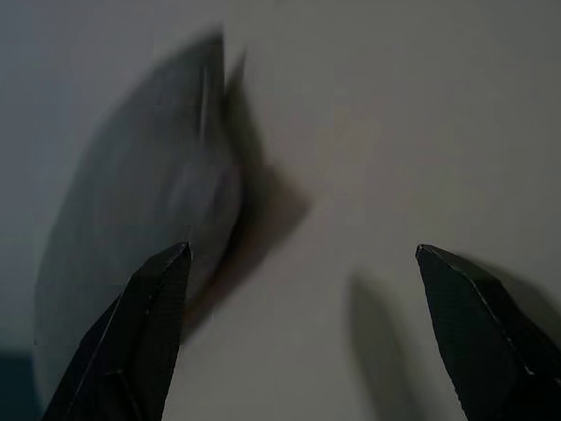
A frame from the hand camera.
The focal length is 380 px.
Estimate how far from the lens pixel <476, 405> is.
81 mm
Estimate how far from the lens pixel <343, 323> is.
141 mm
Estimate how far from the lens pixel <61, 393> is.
64 mm
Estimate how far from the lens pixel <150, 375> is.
77 mm
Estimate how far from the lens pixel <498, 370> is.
74 mm
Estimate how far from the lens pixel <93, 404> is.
64 mm
